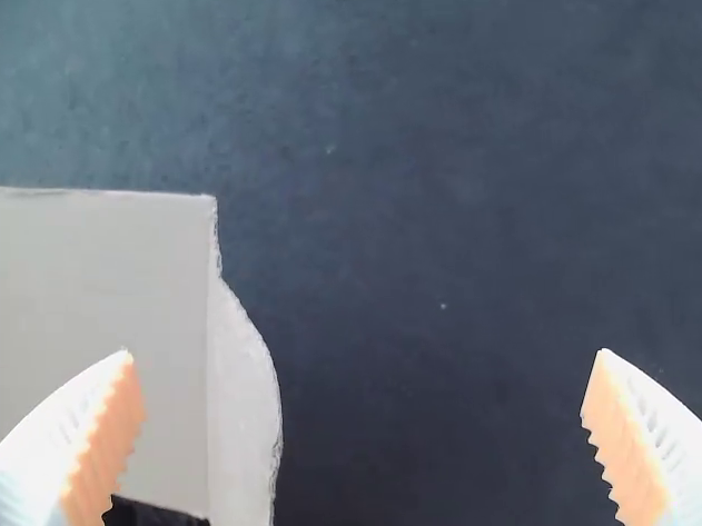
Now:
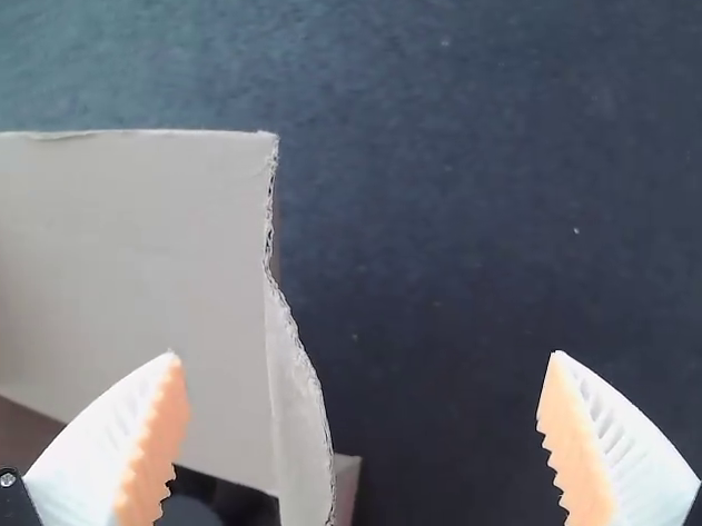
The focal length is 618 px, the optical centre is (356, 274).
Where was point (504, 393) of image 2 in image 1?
[386, 446]
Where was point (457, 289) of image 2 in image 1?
[339, 360]
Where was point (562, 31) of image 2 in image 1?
[431, 137]
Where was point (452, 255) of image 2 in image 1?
[334, 331]
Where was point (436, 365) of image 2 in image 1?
[324, 425]
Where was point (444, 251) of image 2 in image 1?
[327, 328]
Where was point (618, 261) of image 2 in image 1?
[481, 330]
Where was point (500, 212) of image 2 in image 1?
[374, 294]
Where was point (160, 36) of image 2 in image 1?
[80, 136]
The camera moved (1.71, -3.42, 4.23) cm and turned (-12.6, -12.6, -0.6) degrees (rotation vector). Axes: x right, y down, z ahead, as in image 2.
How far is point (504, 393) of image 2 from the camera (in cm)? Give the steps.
In image 1: (386, 446)
Lens distortion: too large to triangulate
Depth by eye ≈ 28.1 cm
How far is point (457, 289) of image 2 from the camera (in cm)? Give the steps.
In image 1: (339, 360)
Lens distortion: small
Without the rotation = (339, 360) rotated by (12.6, 12.6, 0.6) degrees = (476, 224)
Disparity in y = 224 − 289 = -65 px
Pixels from centre = 224 − 274 = -50 px
Depth = (focal length × move down − pixels from centre × move ahead) / disparity = (618 × (-3.42) − (-50) × 4.23) / (-65) = (-2113.56 − (-211.5)) / (-65) = -1902.06 / (-65) = 29.3 cm
